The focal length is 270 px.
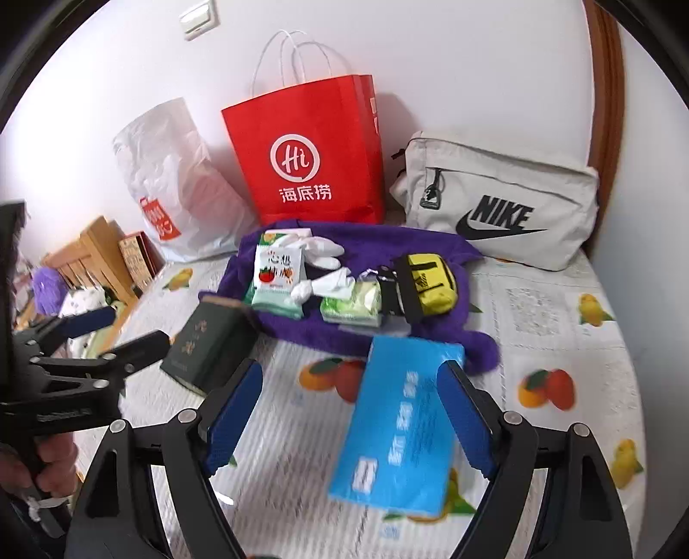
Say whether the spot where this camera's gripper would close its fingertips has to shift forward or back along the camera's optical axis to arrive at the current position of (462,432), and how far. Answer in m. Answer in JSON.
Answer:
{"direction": "back", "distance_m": 0.044}

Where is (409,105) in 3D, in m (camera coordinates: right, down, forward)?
(0.108, -0.338, 0.383)

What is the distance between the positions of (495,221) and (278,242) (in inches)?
12.43

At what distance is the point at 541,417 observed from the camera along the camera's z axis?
20.3cm

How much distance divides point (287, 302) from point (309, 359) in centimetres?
8.5

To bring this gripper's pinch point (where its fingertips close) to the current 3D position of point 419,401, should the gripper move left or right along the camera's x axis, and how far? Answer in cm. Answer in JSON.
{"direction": "right", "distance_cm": 5.4}

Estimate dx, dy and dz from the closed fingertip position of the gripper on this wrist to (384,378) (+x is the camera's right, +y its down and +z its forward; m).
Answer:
(0.028, 0.037, 0.087)

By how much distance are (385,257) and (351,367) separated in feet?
0.612

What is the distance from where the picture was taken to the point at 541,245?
320mm

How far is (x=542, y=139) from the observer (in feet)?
1.180

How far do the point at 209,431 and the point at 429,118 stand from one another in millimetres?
524

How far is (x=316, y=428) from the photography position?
247mm

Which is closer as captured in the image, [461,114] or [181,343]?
[181,343]

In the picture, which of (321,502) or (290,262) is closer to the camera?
(321,502)

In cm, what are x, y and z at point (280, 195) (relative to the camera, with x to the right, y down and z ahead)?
(-12.1, -16.9, 43.1)

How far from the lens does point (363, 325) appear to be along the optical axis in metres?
0.303

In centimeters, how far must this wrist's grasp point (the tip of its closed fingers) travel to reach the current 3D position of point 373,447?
9.5

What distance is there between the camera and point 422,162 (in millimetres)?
367

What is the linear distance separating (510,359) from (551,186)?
260mm

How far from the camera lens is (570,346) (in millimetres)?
248

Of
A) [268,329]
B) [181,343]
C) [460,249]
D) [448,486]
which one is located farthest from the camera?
[460,249]

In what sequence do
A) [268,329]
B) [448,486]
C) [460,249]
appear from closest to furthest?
[448,486], [268,329], [460,249]

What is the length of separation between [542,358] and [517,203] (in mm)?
216

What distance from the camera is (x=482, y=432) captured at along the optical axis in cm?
7.0

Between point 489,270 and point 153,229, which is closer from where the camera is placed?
point 489,270

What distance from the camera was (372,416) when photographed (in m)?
0.195

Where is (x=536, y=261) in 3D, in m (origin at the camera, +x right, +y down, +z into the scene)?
(0.292, -0.049, 0.340)
